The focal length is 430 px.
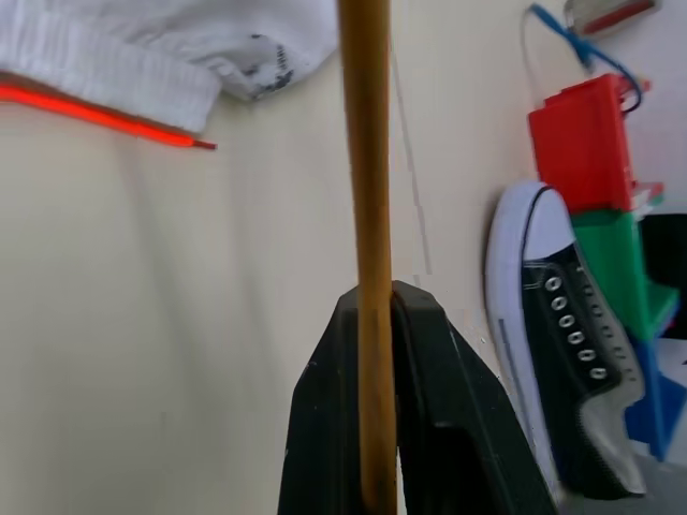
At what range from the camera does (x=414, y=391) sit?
63mm

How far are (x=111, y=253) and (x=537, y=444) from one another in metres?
0.346

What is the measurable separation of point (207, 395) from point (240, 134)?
0.370 feet

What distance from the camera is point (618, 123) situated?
1.139 ft

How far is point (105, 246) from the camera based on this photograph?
150mm

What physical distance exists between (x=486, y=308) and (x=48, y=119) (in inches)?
11.51

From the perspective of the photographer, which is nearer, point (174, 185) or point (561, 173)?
point (174, 185)

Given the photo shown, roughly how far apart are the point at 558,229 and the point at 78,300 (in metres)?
0.309

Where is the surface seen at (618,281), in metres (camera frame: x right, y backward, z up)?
(0.248, -0.372, -0.021)

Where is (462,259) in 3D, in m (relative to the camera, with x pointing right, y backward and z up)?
(0.090, -0.308, -0.001)

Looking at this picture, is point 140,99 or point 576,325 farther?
point 576,325

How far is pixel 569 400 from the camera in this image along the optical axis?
1.109 ft

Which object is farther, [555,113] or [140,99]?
[555,113]

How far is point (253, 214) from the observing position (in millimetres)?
192

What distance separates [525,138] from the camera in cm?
39.7

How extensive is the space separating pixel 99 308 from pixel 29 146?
0.058m

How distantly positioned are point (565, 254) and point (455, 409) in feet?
0.980

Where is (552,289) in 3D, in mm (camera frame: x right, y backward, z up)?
(158, -312, -23)

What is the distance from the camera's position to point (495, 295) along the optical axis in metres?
0.311

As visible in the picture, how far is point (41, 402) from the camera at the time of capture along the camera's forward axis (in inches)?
5.34

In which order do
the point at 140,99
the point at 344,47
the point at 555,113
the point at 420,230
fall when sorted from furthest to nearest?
the point at 555,113, the point at 420,230, the point at 140,99, the point at 344,47

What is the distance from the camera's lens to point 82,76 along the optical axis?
13.8 cm

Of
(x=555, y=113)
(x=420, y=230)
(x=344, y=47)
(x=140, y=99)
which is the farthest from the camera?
(x=555, y=113)
